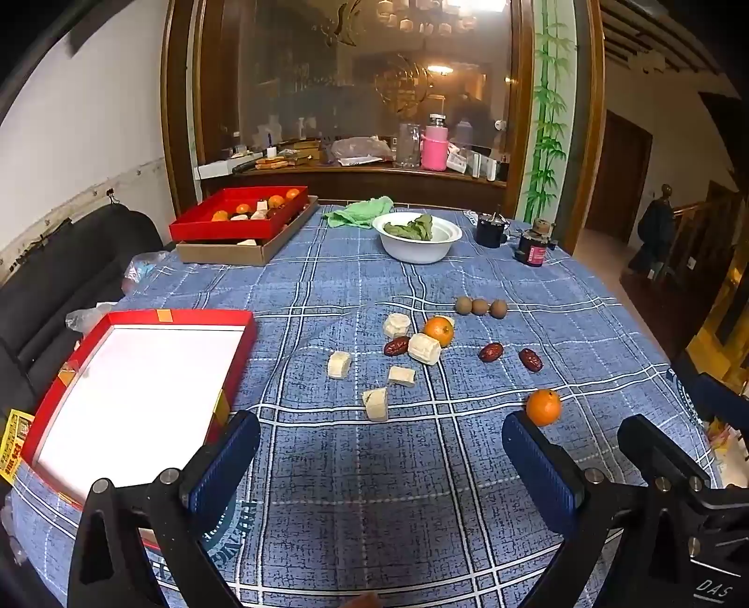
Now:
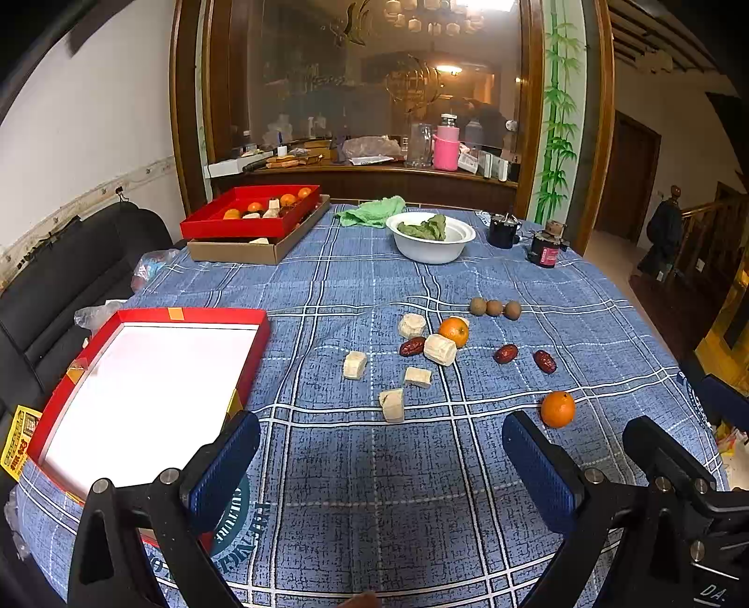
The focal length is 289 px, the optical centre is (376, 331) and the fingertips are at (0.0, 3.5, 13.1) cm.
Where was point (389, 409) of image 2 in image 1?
[373, 408]
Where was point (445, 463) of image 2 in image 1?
[429, 462]
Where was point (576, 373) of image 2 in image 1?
[563, 371]
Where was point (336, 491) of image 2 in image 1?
[321, 489]
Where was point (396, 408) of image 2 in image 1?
[380, 407]
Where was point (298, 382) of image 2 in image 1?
[284, 382]
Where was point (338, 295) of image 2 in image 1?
[324, 296]
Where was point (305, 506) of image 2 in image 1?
[290, 504]
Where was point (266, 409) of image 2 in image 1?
[252, 409]
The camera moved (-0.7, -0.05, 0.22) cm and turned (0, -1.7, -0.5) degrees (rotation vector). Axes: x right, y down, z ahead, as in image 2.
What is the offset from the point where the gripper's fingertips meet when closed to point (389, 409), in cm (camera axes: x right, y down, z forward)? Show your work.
Match in image 1: (373, 408)
Lens distortion: small
Without the rotation = (373, 408) rotated by (0, 1.7, 0.5) degrees = (381, 408)
Parallax in x = 381 - 389 = -8 px, too small to triangulate
Depth by eye ≈ 22.2 cm
Right of the camera ≈ 1.0 cm
Down from the camera ≈ 6.2 cm
Offset = (right, down, depth) - fingertips = (1.0, 6.2, 22.2) - (0.0, 3.5, 13.1) = (1.0, 2.7, 9.1) cm
Between the fingers? no
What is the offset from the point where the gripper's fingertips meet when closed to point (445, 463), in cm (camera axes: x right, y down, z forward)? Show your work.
Match in image 1: (429, 462)
Lens distortion: small
Without the rotation = (429, 462) rotated by (0, 1.7, 0.5) degrees = (437, 463)
Parallax in x = 437 - 445 = -8 px, too small to triangulate
Depth by eye ≈ 20.6 cm
Right of the camera ≈ 5.4 cm
Down from the camera ≈ 10.4 cm
Offset = (right, down, depth) - fingertips = (5.4, 10.4, 20.6) - (0.0, 3.5, 13.1) = (5.4, 6.9, 7.5) cm
Between the fingers? no
